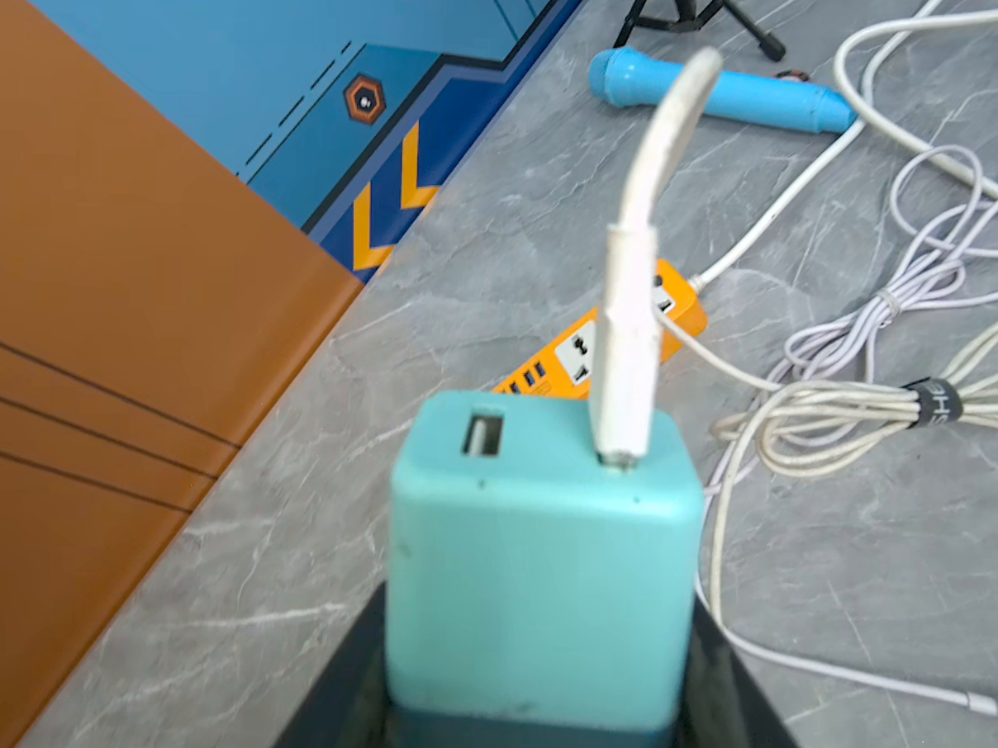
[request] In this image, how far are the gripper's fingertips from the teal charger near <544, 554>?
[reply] 1.3 in
